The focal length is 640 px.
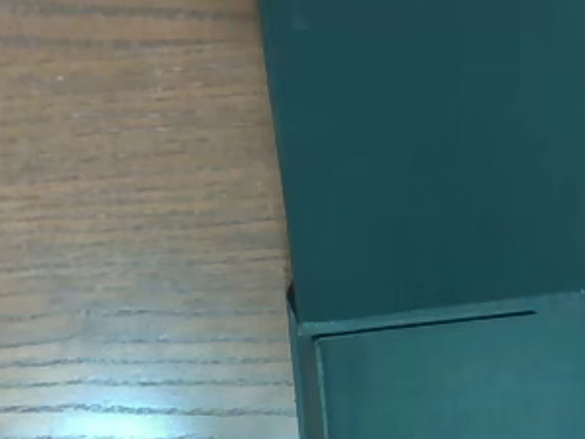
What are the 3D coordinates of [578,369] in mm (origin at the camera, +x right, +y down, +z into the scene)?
(136, 72, 297)

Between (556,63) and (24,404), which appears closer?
(556,63)

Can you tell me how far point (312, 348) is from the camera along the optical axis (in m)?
0.21

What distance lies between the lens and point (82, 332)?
0.28 metres

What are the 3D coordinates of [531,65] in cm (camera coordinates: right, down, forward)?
(9.1, -5.9, 24.5)

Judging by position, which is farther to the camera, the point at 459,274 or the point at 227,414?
the point at 227,414

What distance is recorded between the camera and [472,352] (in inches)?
11.54

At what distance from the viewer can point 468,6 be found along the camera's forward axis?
0.843 feet

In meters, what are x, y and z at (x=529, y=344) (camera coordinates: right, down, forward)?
(0.112, 0.059, 0.295)

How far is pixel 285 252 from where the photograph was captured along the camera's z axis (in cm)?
28.5

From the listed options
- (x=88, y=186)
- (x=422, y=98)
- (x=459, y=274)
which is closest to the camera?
(x=459, y=274)

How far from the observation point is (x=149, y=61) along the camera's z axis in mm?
277

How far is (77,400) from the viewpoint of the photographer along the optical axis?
282mm

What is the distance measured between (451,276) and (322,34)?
0.358ft

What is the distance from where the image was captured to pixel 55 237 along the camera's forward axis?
0.28 meters

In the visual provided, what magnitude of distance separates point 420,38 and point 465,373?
152mm

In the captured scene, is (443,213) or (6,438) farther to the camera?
(6,438)

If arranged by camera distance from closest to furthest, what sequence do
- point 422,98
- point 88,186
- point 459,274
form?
point 459,274 → point 422,98 → point 88,186

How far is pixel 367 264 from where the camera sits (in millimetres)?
208

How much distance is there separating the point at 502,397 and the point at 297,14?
0.20 meters

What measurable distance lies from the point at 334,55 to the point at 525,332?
0.513ft

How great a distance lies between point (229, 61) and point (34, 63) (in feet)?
0.27

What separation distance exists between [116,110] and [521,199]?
170 millimetres
